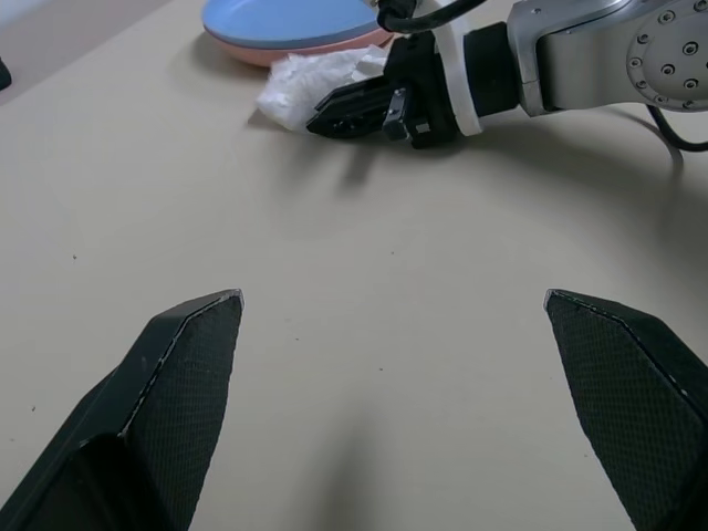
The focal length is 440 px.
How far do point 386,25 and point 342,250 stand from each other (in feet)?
0.385

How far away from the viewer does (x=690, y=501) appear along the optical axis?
0.200 feet

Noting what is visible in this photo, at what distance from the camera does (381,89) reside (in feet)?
0.892

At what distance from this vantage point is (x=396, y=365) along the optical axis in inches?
7.41

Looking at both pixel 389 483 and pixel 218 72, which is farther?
pixel 218 72

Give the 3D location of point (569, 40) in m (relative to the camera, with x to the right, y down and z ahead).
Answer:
(0.109, -0.115, 0.220)

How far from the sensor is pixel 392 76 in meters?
0.263

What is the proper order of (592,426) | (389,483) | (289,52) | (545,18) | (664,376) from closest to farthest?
(664,376), (592,426), (389,483), (545,18), (289,52)

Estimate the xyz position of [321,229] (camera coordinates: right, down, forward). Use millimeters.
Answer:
(-18, -21, 250)

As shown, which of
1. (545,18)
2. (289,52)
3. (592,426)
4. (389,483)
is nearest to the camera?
(592,426)

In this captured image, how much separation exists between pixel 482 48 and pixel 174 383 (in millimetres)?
246

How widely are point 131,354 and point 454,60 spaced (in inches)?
9.18

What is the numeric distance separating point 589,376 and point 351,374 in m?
0.115

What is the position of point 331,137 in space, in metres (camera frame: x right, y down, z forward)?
(-0.015, -0.091, 0.307)

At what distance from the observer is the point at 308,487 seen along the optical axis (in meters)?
0.159

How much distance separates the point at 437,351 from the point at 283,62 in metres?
0.255

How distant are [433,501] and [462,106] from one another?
0.668 ft

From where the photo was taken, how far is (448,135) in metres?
0.274

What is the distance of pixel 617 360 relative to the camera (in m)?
0.075

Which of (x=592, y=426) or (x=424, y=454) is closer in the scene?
(x=592, y=426)

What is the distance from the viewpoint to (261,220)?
0.261 meters

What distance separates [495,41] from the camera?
24.1cm

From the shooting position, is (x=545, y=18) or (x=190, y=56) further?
(x=190, y=56)
